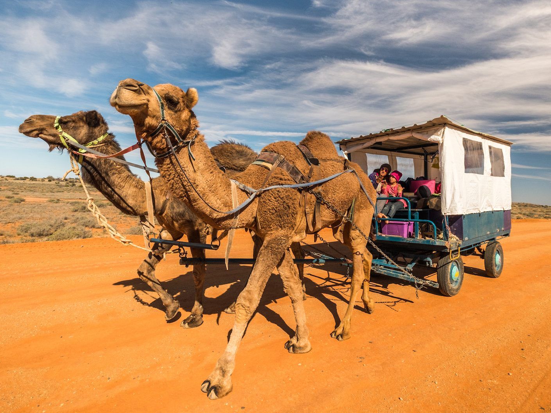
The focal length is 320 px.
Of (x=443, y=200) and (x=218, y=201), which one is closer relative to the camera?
(x=218, y=201)

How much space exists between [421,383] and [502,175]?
21.3 ft

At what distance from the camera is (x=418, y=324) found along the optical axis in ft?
17.2

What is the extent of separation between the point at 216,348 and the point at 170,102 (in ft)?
10.5

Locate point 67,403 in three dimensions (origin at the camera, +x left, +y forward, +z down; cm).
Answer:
(209, 338, 199)

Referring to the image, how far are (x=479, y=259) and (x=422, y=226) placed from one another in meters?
5.43

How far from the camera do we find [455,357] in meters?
4.24

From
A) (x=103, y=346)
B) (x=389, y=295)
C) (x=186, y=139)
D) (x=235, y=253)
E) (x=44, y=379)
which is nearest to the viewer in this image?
(x=186, y=139)

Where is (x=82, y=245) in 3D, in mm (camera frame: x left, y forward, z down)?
(6479, 11119, 1298)

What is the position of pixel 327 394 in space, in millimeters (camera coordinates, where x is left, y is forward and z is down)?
(-552, 3474, 1996)

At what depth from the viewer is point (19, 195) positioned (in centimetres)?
3342

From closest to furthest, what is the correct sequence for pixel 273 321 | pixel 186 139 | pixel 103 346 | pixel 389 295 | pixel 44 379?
pixel 186 139 < pixel 44 379 < pixel 103 346 < pixel 273 321 < pixel 389 295

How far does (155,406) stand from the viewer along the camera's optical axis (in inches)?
130

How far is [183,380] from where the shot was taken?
373 centimetres

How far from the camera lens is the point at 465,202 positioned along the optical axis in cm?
631

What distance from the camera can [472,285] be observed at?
744 centimetres

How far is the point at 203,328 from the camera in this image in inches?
200

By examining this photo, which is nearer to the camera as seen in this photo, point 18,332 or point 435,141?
point 18,332

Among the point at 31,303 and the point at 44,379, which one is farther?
the point at 31,303

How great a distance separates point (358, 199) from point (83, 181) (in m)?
4.06

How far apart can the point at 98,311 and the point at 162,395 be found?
2954mm

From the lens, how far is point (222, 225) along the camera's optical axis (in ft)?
11.0

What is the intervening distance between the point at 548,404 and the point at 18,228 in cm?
1825
